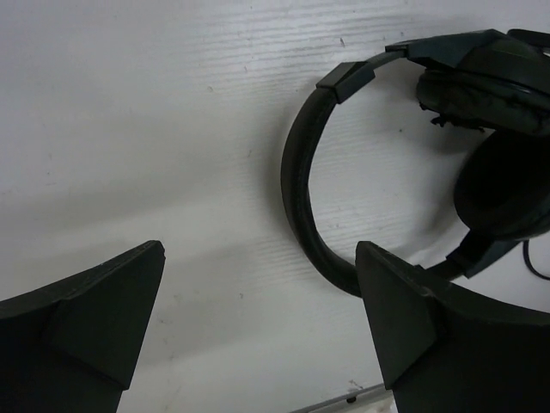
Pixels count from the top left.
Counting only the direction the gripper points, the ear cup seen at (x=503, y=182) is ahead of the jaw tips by 0.07 metres.
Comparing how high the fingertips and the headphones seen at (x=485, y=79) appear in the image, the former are lower.
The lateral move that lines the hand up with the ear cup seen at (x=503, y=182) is 0.16 metres to the right.
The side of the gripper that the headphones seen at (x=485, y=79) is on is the right.
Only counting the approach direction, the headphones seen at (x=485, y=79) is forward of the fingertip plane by 0.08 metres.
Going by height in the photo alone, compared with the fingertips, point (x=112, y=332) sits lower.
